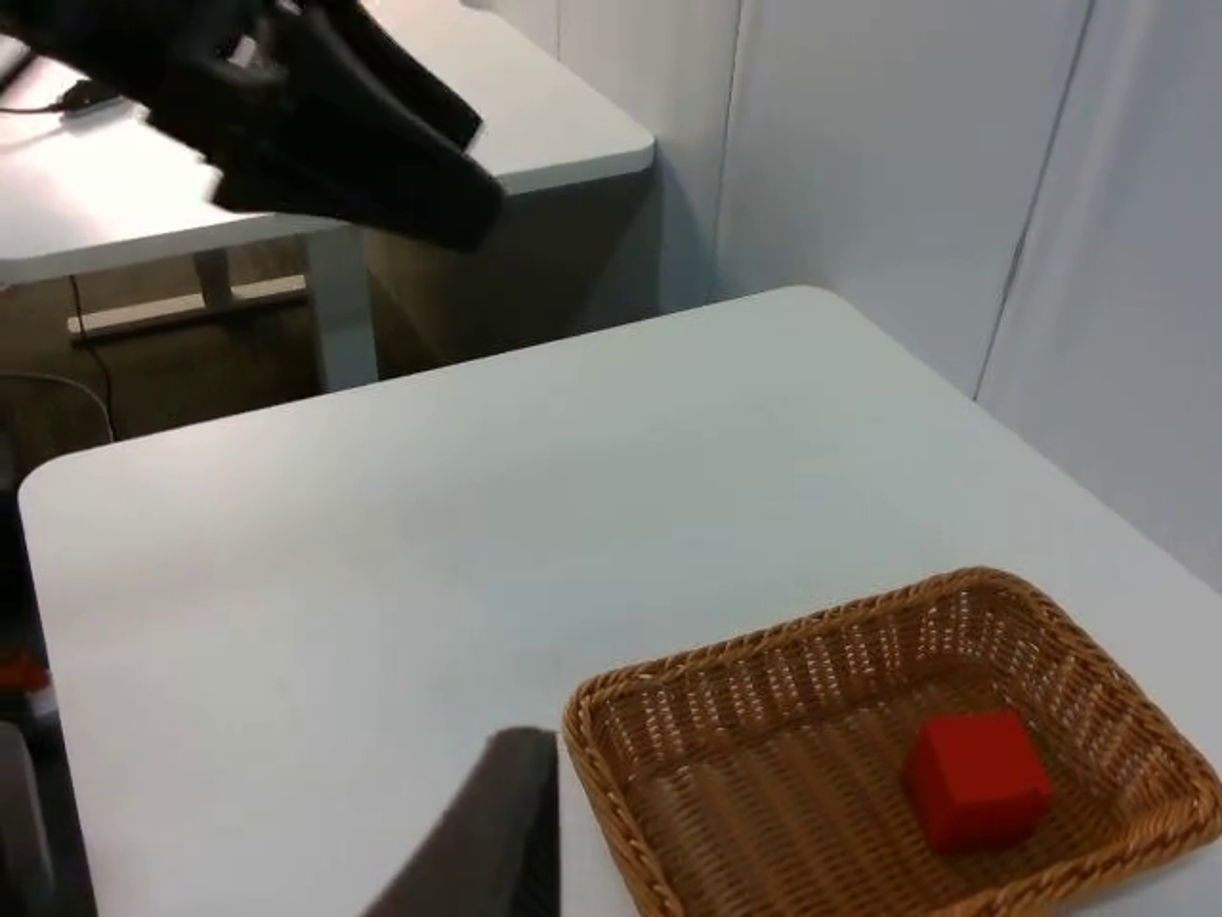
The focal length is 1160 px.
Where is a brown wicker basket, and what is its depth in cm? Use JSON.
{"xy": [739, 763], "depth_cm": 63.1}
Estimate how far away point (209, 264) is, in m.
2.37
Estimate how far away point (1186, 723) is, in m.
0.69
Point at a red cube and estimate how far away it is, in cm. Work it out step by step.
Pixel: (978, 784)
Edge pixels: (908, 789), (1045, 775)
Apparent size = √((1045 - 908)² + (789 - 775)²) = 138 px
Actual size ≈ 6.8 cm
Depth = focal length × actual size / apparent size = 1160 × 6.8 / 138 = 57.2 cm
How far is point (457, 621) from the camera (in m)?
0.72
